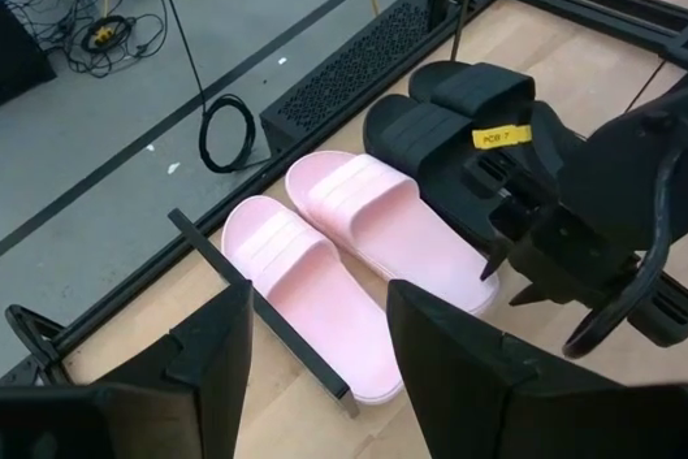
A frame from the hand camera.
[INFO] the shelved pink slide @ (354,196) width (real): 92 millimetres
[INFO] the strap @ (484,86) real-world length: 99 millimetres
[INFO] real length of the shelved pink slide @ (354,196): 253 millimetres
